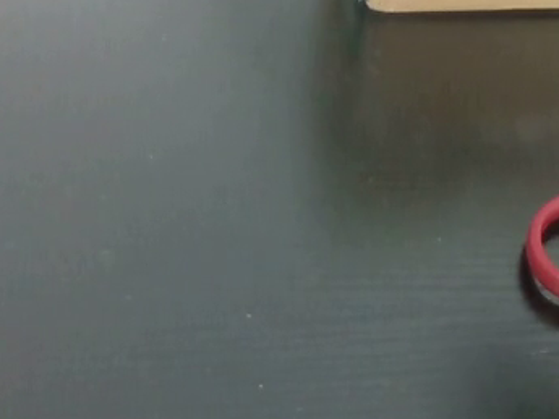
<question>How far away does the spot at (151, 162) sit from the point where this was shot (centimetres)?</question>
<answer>37.0 cm</answer>
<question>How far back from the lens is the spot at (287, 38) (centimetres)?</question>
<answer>45.2 cm</answer>
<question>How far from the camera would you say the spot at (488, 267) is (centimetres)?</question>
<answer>33.7 cm</answer>
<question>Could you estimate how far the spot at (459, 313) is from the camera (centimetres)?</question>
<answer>31.9 cm</answer>
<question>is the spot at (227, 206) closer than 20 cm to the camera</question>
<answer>nope</answer>
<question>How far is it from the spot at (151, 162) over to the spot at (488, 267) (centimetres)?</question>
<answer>13.0 cm</answer>
